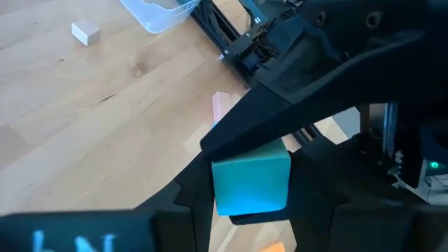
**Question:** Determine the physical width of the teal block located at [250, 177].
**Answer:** 2.9 cm.

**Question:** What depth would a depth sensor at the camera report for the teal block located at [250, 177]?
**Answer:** 8.8 cm.

